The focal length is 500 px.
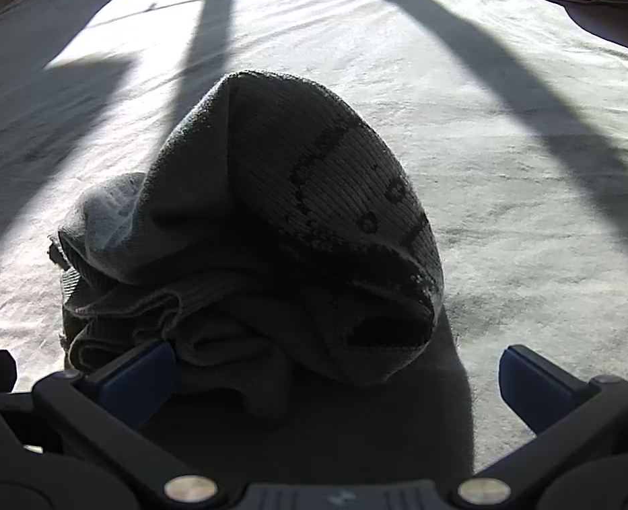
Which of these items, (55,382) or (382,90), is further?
(382,90)

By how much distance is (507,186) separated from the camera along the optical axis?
1.162 feet

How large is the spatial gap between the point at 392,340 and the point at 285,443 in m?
0.071

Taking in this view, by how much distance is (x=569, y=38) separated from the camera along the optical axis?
57.6 cm

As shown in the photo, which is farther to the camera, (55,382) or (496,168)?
(496,168)

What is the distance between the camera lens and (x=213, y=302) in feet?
0.713

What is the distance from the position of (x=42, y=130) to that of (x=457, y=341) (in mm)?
515

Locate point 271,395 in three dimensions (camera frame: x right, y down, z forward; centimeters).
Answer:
(-2.0, 6.4, 22.1)

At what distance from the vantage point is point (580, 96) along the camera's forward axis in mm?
446

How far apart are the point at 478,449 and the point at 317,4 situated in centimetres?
75.9

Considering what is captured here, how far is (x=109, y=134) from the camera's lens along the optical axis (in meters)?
0.485

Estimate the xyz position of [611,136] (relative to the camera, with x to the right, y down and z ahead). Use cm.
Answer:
(27.0, -10.5, 38.9)

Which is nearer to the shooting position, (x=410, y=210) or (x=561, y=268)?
(x=410, y=210)

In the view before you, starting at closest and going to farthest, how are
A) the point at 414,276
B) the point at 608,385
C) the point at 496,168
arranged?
the point at 608,385 → the point at 414,276 → the point at 496,168

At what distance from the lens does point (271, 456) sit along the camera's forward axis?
0.222m

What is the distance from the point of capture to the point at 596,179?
348 mm

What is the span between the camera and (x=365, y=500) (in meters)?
0.058

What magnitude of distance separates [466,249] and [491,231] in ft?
0.087

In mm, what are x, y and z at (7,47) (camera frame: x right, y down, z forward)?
(-698, -451, 900)

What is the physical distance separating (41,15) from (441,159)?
123.0cm

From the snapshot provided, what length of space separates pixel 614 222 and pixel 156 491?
34.8 centimetres

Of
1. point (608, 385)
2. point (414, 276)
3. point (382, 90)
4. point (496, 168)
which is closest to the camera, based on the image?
point (608, 385)

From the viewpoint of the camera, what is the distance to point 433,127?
0.428m
